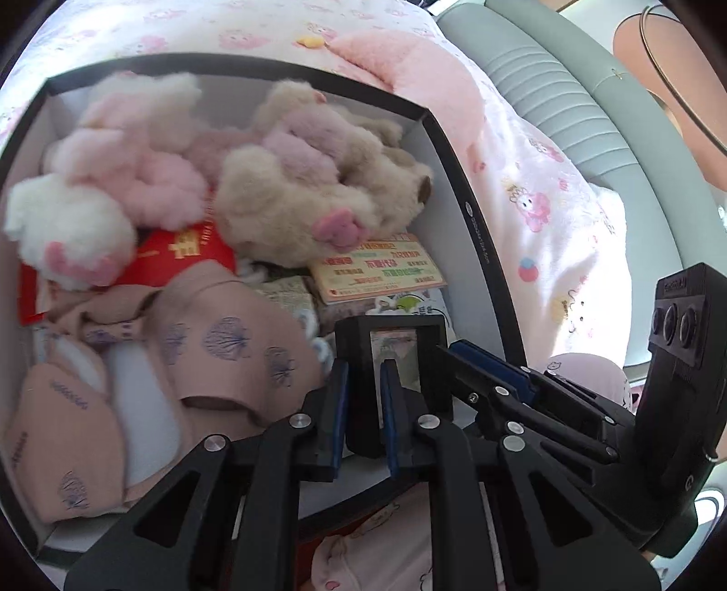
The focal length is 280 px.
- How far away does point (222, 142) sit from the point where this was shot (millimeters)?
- Looks like 125mm.
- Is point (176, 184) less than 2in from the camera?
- nope
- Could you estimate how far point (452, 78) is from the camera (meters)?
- Estimated at 0.286m.
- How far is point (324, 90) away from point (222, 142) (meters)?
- Around 0.081m.
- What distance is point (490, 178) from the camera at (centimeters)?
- 35.4cm.
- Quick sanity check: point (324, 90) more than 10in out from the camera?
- nope
